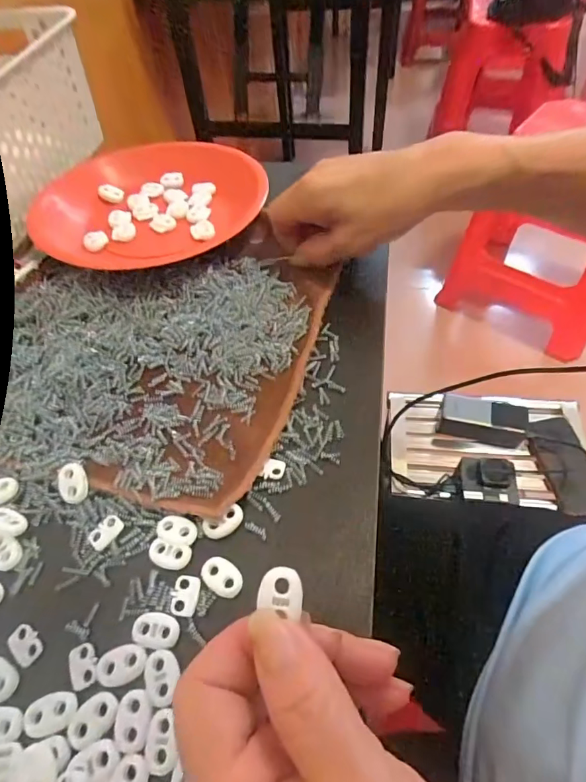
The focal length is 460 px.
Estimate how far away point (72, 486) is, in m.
0.256
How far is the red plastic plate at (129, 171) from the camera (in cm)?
41.0
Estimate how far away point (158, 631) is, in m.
0.216
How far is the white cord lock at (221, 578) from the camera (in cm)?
23.1
